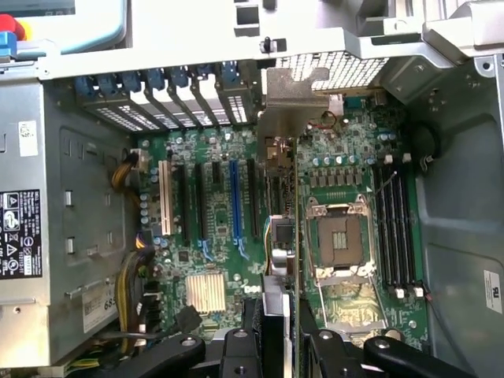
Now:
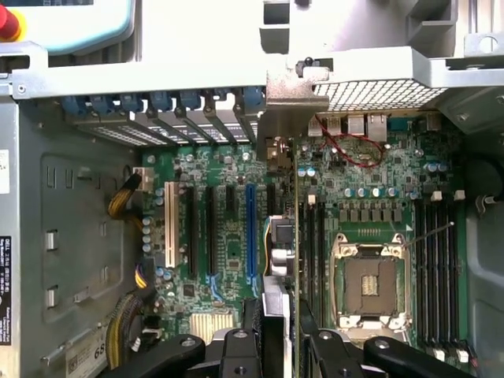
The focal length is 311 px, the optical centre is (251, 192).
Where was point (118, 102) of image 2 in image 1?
[120, 85]
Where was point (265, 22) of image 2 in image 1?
[238, 23]
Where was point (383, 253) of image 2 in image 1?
[348, 212]
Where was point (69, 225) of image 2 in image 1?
[81, 189]
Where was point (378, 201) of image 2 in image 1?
[342, 168]
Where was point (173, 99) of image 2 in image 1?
[165, 80]
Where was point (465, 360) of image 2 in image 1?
[421, 294]
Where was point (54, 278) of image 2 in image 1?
[72, 230]
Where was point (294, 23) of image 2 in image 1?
[263, 23]
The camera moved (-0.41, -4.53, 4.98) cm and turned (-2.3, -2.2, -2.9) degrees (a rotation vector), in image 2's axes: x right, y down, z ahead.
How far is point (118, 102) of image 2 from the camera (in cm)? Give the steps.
Same point in image 1: (120, 85)
Lens distortion: small
Corrected for the turn = (120, 85) rotated by (2.3, 2.2, 2.9) degrees = (138, 66)
Shift in y = 66 − 102 = -36 px
Pixels from centre = 66 − 192 = -126 px
Depth = (focal length × move down − pixels from centre × move ahead) / shift = (311 × (-4.53) − (-126) × 4.98) / (-36) = (-1408.83 − (-627.48)) / (-36) = -781.35 / (-36) = 21.7 cm
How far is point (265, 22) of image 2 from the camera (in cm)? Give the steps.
Same point in image 1: (238, 23)
Lens distortion: small
Corrected for the turn = (238, 23) rotated by (2.3, 2.2, 2.9) degrees = (259, 6)
Shift in y = 6 − 22 = -16 px
Pixels from centre = 6 − 192 = -186 px
Depth = (focal length × move down − pixels from centre × move ahead) / shift = (311 × (-4.53) − (-186) × 4.98) / (-16) = (-1408.83 − (-926.28)) / (-16) = -482.55 / (-16) = 30.2 cm
